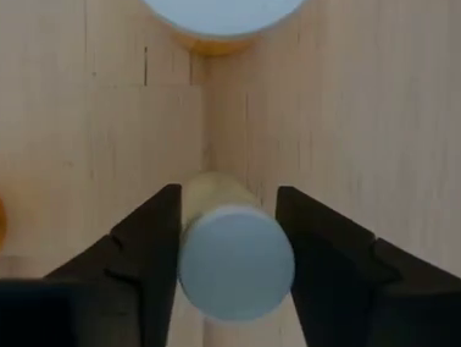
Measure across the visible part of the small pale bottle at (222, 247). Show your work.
Real span ≈ 2.4 cm
Opposite edges: (179, 247), (290, 247)
Span in the image = 290 − 179 = 111 px
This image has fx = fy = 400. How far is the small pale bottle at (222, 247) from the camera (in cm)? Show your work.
Depth = focal length × real span ÷ span in the image = 400 × 2.4 ÷ 111 = 8.6 cm
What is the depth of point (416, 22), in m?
0.151
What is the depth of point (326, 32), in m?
0.152
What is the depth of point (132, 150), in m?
0.154
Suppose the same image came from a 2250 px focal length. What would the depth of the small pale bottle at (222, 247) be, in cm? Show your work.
Depth = focal length × real span ÷ span in the image = 2250 × 2.4 ÷ 111 = 48.6 cm
